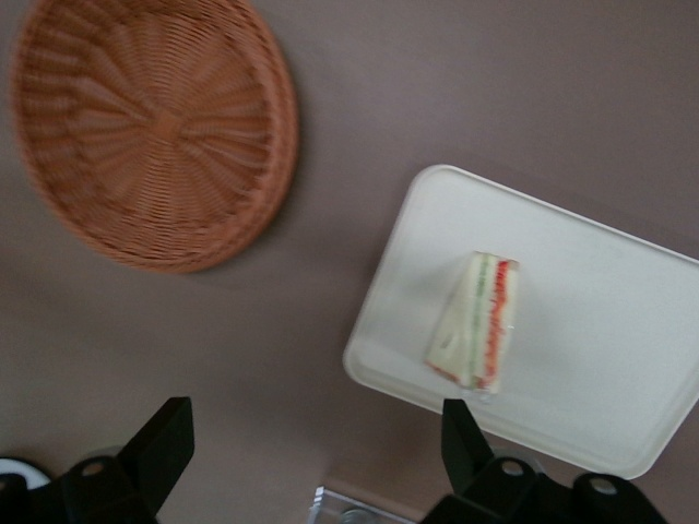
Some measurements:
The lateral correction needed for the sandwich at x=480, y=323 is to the right.
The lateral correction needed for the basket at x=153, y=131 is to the left.
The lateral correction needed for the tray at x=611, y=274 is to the right.
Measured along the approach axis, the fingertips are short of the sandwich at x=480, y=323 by 27 cm.
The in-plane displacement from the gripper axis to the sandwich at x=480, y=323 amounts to 14 cm to the right and 5 cm down.
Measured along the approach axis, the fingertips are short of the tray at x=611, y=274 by 28 cm.
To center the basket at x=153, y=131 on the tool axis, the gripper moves 20 cm to the left and 15 cm up.
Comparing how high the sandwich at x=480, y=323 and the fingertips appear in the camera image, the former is higher.
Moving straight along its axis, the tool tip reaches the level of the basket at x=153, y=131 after 31 cm.
